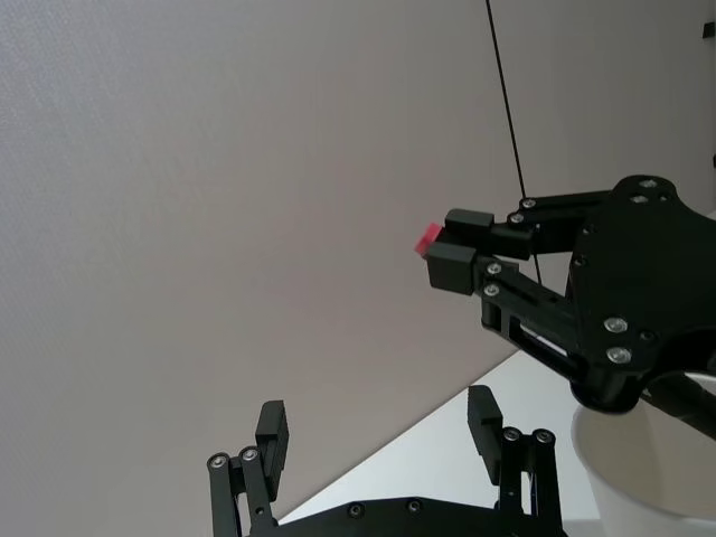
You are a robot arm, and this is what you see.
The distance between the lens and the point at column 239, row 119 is 30.6 cm.
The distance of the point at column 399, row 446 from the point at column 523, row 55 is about 39.1 cm.
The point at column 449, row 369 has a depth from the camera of 42.8 cm.
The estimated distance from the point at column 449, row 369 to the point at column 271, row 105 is 28.7 cm.
